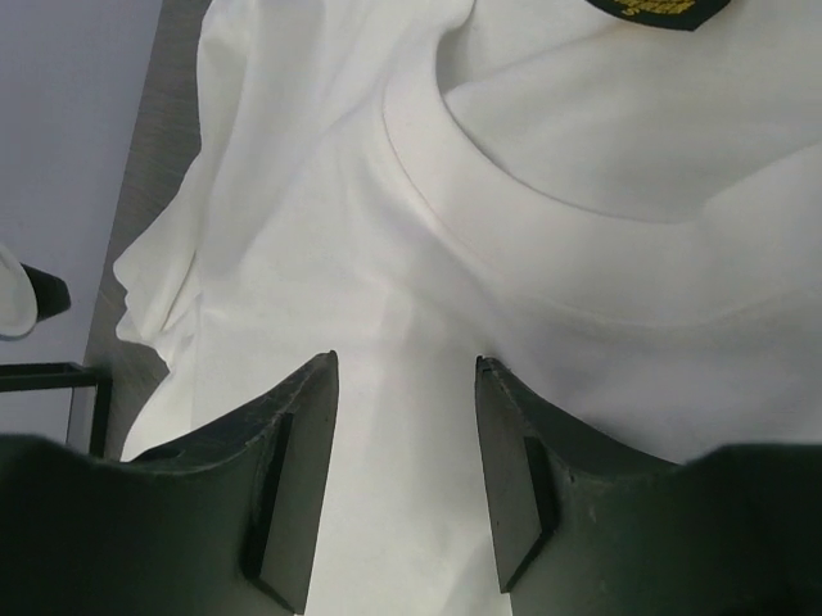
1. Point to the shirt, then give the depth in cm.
(387, 194), 18cm
